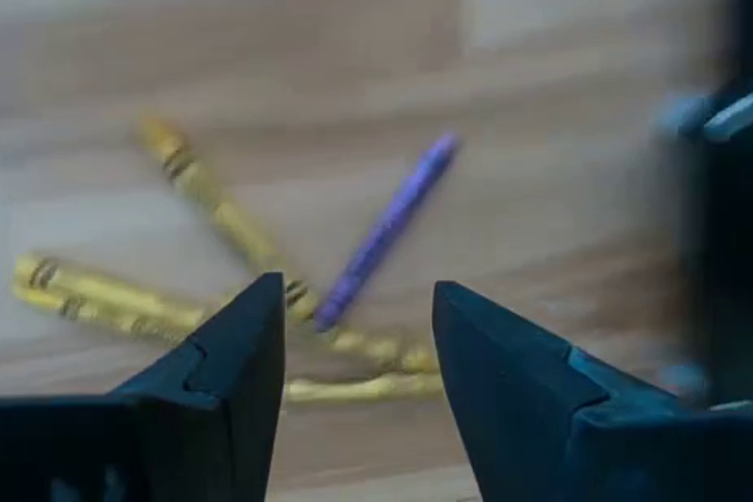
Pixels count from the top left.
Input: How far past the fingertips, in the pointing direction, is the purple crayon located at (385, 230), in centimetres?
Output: Close to 8.2 centimetres.
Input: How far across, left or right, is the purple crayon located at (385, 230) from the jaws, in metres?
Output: My estimate is 0.012 metres to the right.
